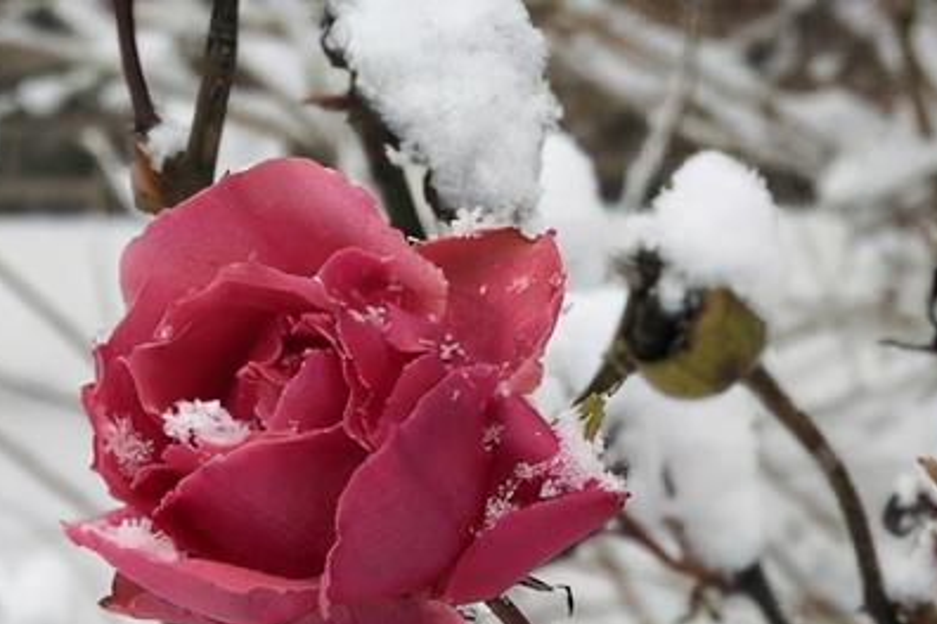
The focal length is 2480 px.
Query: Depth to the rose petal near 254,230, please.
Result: ~32.2 centimetres
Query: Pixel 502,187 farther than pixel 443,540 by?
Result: ~9.5 centimetres
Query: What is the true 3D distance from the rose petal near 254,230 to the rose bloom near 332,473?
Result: ~3.9 centimetres
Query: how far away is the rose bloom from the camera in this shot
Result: ~30.4 centimetres
